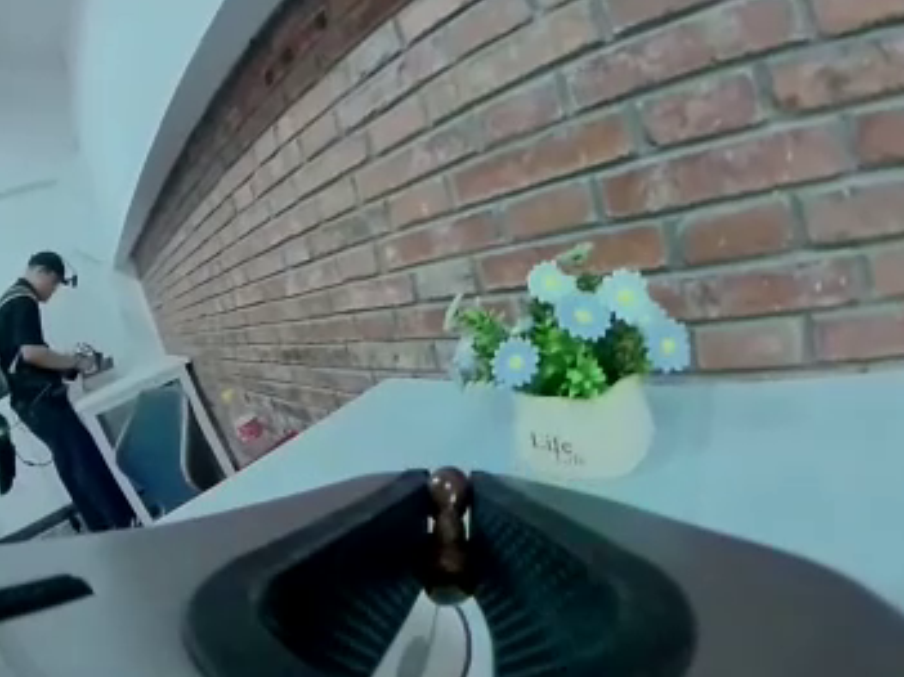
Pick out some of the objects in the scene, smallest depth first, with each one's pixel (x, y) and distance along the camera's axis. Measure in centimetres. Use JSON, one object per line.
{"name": "blue artificial flower", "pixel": [583, 315], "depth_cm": 23.3}
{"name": "blue artificial flower", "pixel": [624, 294], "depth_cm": 23.6}
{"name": "blue artificial flower", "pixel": [668, 351], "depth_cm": 23.9}
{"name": "blue artificial flower", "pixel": [516, 361], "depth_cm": 26.9}
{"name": "white flower pot", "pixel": [606, 436], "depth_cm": 27.5}
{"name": "blue artificial flower", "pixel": [547, 281], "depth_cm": 29.0}

